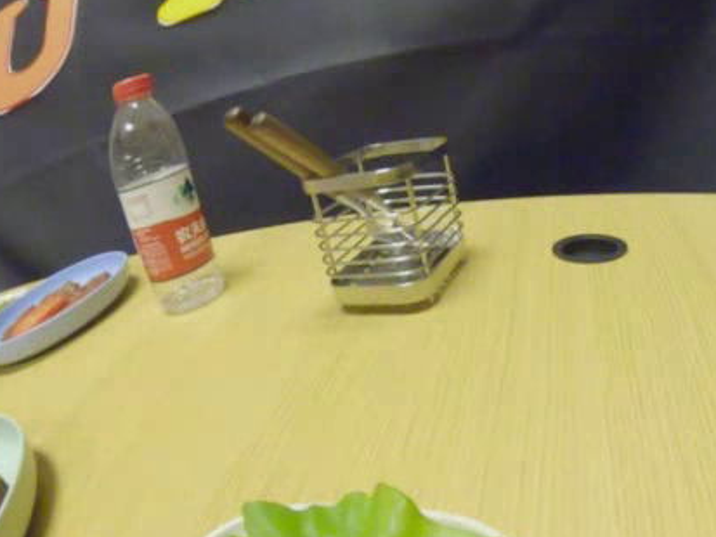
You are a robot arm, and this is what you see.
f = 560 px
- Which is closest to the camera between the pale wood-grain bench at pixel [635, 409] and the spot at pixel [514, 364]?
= pale wood-grain bench at pixel [635, 409]
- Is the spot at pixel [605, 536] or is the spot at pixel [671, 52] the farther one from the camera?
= spot at pixel [671, 52]
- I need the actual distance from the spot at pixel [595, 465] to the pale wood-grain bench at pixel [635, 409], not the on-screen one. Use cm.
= 4.3
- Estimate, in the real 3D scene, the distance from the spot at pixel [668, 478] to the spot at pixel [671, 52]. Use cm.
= 60.5
